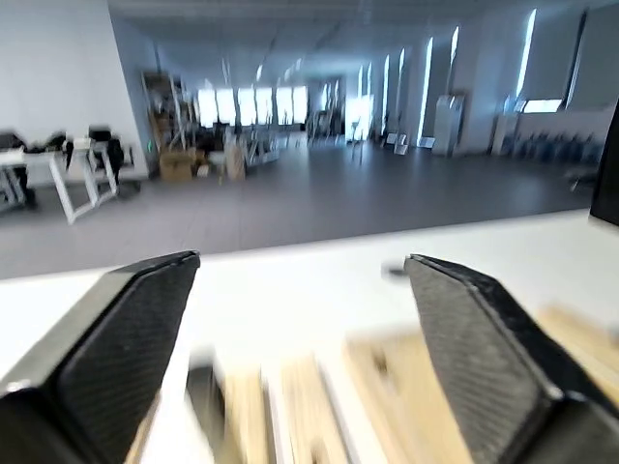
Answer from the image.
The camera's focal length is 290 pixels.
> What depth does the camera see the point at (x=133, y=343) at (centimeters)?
Roughly 6.5 cm.
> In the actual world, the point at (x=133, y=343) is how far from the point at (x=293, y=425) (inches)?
Roughly 7.9 in.
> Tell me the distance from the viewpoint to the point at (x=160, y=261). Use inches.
Roughly 3.1 in.
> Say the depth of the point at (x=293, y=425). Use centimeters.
Roughly 22.6 cm.
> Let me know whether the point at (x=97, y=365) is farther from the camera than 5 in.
No.
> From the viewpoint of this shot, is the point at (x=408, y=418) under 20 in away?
Yes.
